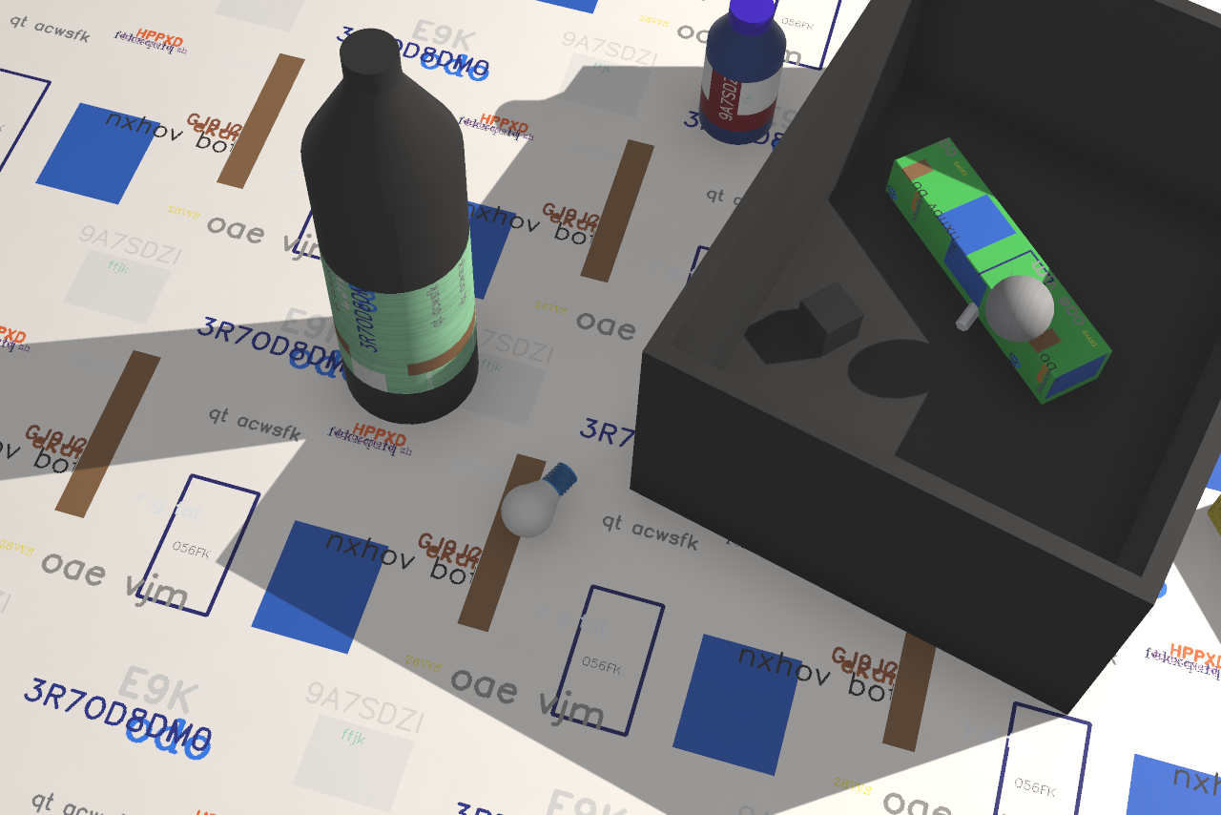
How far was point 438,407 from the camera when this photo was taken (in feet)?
3.646

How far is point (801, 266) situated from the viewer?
1.187 metres

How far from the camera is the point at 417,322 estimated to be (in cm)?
101.6

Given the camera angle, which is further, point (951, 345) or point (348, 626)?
point (951, 345)

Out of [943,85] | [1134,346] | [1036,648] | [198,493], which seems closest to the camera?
[1036,648]

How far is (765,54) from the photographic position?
1167 millimetres

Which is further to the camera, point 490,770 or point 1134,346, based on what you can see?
point 1134,346

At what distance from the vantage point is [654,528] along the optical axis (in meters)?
1.091

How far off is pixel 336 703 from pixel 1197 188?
26.70 inches

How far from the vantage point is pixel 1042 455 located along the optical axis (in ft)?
3.680

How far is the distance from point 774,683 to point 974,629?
0.405ft

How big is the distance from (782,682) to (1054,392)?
0.270 meters

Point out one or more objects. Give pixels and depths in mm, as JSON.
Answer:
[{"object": "bottle", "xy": [393, 235], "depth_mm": 936}]

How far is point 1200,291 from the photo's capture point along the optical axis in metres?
1.188

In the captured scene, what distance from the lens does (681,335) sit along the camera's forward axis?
3.195 feet

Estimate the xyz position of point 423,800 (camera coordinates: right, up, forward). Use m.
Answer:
(-0.108, -0.227, 1.002)

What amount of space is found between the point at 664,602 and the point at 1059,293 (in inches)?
13.14

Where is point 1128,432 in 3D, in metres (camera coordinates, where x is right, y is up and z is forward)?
(0.338, -0.016, 1.132)
